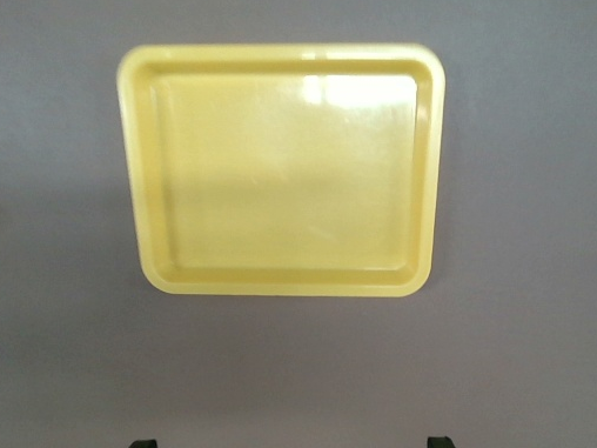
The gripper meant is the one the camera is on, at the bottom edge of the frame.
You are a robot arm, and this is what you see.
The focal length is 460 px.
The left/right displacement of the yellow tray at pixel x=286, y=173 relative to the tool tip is 2.8 cm left.
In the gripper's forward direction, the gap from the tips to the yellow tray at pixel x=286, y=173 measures 36.8 cm.
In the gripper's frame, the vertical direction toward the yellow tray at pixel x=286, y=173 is up.
